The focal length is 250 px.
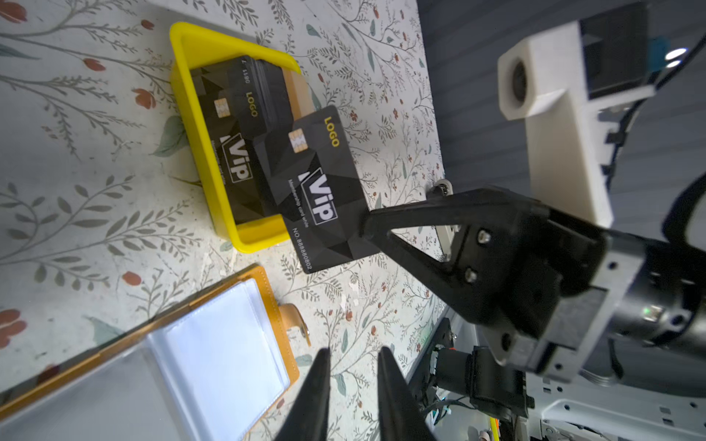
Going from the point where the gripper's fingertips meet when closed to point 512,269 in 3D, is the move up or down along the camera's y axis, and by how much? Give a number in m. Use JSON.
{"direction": "up", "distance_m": 0.028}

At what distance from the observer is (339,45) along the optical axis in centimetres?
32.1

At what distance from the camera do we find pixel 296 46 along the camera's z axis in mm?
263

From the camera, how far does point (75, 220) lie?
13.0 centimetres

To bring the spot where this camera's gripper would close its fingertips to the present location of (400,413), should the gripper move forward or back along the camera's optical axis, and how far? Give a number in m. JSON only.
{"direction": "back", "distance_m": 0.030}

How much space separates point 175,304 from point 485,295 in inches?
7.43

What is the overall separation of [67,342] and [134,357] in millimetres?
29

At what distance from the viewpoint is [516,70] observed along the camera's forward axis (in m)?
0.120

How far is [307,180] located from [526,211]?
11.5 cm

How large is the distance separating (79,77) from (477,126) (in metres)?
0.650

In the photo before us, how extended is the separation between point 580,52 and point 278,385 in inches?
10.54

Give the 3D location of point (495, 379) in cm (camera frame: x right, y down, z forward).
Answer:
(21.1, 22.0, 36.7)

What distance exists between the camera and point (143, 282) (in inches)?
5.90

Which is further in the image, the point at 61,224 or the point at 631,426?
the point at 631,426

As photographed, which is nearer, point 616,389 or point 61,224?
point 61,224

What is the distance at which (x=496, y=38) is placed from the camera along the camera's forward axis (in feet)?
1.734

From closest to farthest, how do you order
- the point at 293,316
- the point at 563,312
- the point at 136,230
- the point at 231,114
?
1. the point at 563,312
2. the point at 136,230
3. the point at 231,114
4. the point at 293,316

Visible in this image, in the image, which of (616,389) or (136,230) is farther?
(616,389)

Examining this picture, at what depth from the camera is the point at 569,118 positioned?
0.110m

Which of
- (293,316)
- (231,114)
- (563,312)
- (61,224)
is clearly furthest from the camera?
(293,316)

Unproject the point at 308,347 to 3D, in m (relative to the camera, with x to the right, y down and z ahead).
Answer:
(-0.043, 0.116, 0.242)

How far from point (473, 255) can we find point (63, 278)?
0.699 ft

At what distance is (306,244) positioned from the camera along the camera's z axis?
157mm

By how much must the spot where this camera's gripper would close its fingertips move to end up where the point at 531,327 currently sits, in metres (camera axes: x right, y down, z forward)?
(0.080, -0.007, 0.016)

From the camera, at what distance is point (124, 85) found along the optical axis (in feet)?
0.491

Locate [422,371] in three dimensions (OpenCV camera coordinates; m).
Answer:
(0.115, 0.233, 0.410)

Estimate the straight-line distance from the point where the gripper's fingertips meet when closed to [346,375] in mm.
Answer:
218
